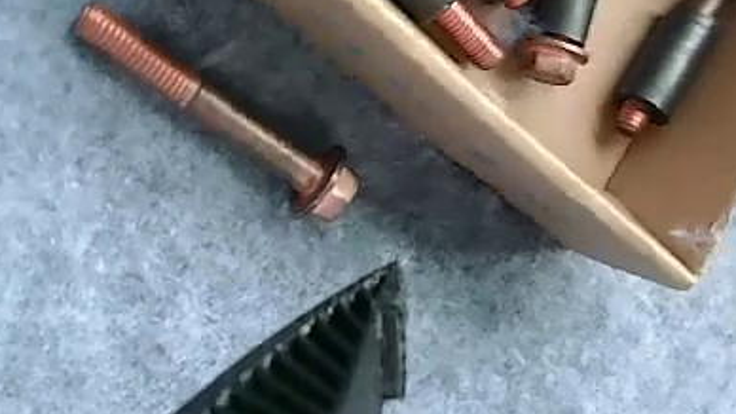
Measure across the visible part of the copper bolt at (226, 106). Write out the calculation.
Real size ≈ 7.3 cm
Edge pixels: (91, 4), (349, 200)
Size in pixels = √((349 - 91)² + (200 - 4)²) = 324 px
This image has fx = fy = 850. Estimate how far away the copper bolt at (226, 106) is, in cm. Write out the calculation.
Depth = focal length × real size / size in pixels = 850 × 7.3 / 324 = 19.2 cm
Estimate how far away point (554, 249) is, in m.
0.260
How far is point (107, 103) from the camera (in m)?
0.195
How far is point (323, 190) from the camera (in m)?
0.208
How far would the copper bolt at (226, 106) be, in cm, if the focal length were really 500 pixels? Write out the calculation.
Depth = focal length × real size / size in pixels = 500 × 7.3 / 324 = 11.3 cm
